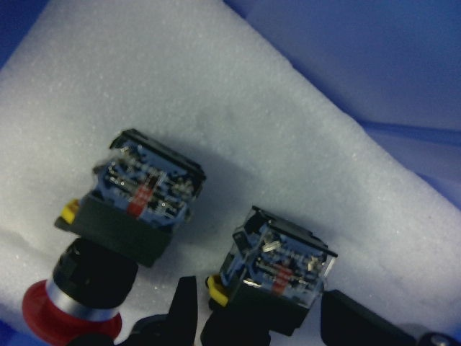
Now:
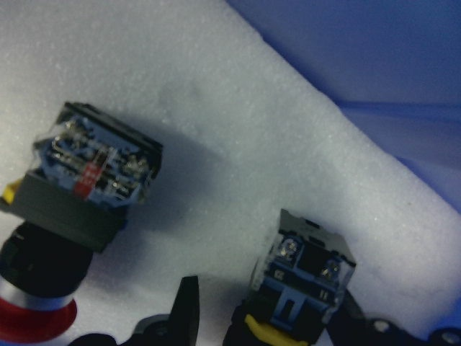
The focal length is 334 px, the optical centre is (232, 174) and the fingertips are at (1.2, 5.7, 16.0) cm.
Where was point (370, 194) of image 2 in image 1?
[392, 209]
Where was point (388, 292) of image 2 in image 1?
[410, 301]
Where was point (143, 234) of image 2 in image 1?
[181, 247]
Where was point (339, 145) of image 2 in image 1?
[363, 163]
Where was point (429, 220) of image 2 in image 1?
[449, 233]
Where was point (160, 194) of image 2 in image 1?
[198, 210]
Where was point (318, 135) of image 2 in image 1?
[343, 153]
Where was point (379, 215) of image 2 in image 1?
[401, 228]
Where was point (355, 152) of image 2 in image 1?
[378, 169]
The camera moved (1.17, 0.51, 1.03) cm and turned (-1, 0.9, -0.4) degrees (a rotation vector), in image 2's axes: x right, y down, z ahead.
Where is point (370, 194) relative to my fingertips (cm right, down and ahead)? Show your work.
Same point in image 1: (392, 209)
Lens distortion: small
Corrected for the turn = (392, 209) rotated by (1, -0.9, 0.4) degrees = (385, 204)
Disparity in x = 385 − 370 = 15 px
Pixels from centre = 385 − 232 = 153 px
Depth = (focal length × move right − pixels from centre × move ahead) ÷ disparity = (334 × 1.17 − 153 × 1.03) ÷ 15 = (390.78 − 157.59) ÷ 15 = 233.19 ÷ 15 = 15.5 cm
Right of the camera = (x − centre x) × depth ÷ focal length = (370 − 232) × 15.5 ÷ 334 = 6.4 cm
Down from the camera = (y − centre y) × depth ÷ focal length = (194 − 174) × 15.5 ÷ 334 = 0.9 cm
Offset = (right, down, depth) − fingertips = (6.4, 0.9, 15.5) − (1.2, 5.7, 16.0) = (5.2, -4.8, -0.5) cm
Between the fingers? no
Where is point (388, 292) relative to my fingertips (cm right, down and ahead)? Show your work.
Same point in image 1: (410, 301)
Lens distortion: small
Corrected for the turn = (410, 301) rotated by (1, -0.9, 0.4) degrees = (401, 295)
Disparity in x = 401 − 388 = 13 px
Pixels from centre = 401 − 232 = 169 px
Depth = (focal length × move right − pixels from centre × move ahead) ÷ disparity = (334 × 1.17 − 169 × 1.03) ÷ 13 = (390.78 − 174.07) ÷ 13 = 216.71 ÷ 13 = 16.7 cm
Right of the camera = (x − centre x) × depth ÷ focal length = (388 − 232) × 16.7 ÷ 334 = 7.8 cm
Down from the camera = (y − centre y) × depth ÷ focal length = (292 − 174) × 16.7 ÷ 334 = 5.9 cm
Offset = (right, down, depth) − fingertips = (7.8, 5.9, 16.7) − (1.2, 5.7, 16.0) = (6.6, 0.2, 0.7) cm
Between the fingers? no
